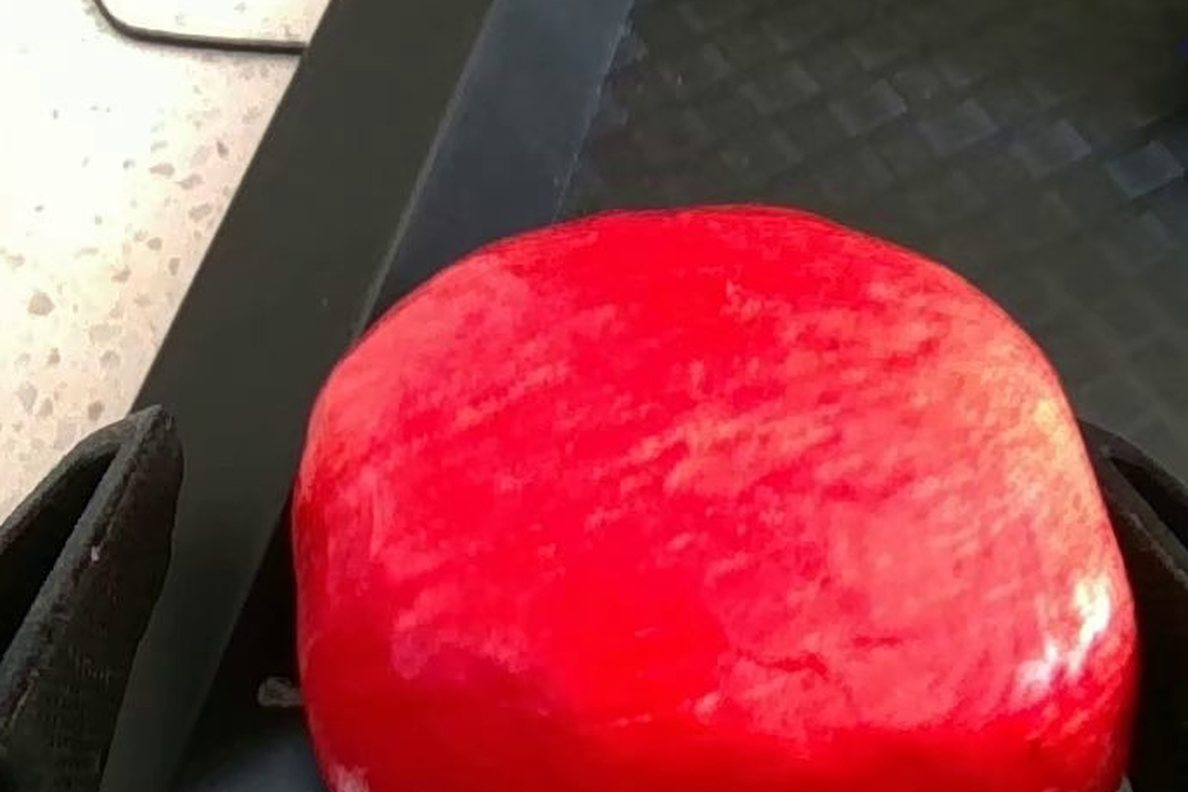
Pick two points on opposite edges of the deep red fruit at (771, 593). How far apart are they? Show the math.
Physical span ≈ 6.7 cm
Opposite edges: (314, 742), (1099, 488)
Apparent span = √((1099 - 314)² + (742 - 488)²) = 825 px
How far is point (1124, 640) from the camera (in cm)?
8.7
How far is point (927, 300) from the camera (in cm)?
9.3
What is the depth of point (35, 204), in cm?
20.1
